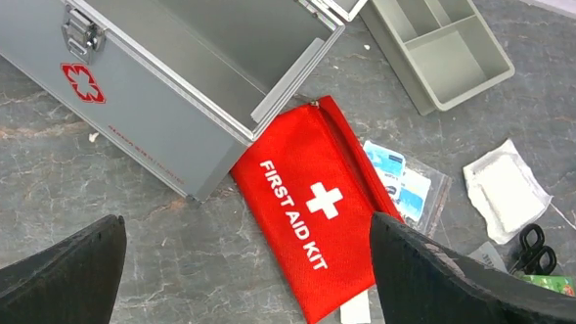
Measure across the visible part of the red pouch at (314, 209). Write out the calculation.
Real size ≈ 12.5 cm
Edge pixels: (265, 235), (378, 178)
Size in the image = √((378 − 265)² + (235 − 178)²) = 127 px
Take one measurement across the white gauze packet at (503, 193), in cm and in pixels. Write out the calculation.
Real size ≈ 8.8 cm
Edge pixels: (479, 160), (526, 225)
Size in the image = √((526 − 479)² + (225 − 160)²) = 80 px
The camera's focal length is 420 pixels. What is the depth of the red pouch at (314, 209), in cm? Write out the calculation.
Distance from the camera = focal length × real size / size in the image = 420 × 12.5 / 127 = 41.3 cm
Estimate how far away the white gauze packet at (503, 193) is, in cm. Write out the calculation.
Distance from the camera = focal length × real size / size in the image = 420 × 8.8 / 80 = 46.2 cm
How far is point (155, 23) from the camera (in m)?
0.42
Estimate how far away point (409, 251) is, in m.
0.11
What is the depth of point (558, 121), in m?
0.56
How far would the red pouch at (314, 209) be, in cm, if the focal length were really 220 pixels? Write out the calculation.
Distance from the camera = focal length × real size / size in the image = 220 × 12.5 / 127 = 21.7 cm
